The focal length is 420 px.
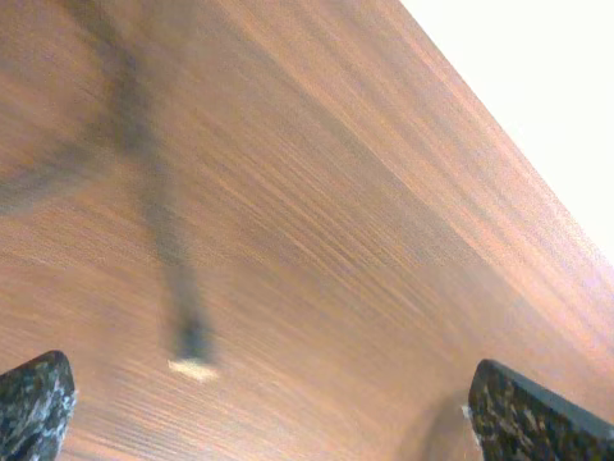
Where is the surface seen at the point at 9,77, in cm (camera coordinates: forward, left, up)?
(19.0, 14.4, 7.4)

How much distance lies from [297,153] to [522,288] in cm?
29.9

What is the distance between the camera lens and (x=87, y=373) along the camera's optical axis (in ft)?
0.646

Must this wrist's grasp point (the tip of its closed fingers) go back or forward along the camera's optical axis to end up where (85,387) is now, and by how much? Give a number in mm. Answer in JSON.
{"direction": "forward", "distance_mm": 101}

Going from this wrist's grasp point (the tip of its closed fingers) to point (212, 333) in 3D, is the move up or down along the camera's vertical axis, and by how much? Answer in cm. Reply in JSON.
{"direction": "down", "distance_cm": 2.6}

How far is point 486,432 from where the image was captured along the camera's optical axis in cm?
9.3

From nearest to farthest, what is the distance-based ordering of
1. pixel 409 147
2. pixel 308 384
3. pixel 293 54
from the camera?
pixel 308 384, pixel 293 54, pixel 409 147

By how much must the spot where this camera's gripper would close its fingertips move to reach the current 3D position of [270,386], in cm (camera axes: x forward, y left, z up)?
(16.2, 1.6, -6.3)

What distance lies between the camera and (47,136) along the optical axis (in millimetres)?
197

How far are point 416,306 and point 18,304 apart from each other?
276 millimetres

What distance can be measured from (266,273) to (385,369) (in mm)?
126

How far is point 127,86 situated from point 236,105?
67 mm

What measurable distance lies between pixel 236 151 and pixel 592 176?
0.412 metres

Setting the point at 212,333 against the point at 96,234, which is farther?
the point at 212,333

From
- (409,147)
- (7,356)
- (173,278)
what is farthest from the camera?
(409,147)

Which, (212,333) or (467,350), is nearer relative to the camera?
(212,333)

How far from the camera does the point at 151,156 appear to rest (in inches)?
8.96

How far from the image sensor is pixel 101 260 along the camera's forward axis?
0.206m

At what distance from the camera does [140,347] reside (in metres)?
0.213

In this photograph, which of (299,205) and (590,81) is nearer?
(299,205)

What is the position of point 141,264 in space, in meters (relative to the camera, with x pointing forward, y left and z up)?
(0.218, 0.089, -0.018)

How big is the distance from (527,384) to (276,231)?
0.662 feet

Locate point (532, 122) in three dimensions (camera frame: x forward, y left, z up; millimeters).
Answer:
(436, -229, 110)

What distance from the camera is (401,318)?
0.332 m

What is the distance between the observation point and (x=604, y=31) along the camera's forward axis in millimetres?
340

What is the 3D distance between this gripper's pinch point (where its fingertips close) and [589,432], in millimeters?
58

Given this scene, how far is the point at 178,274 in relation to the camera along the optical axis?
0.753 ft
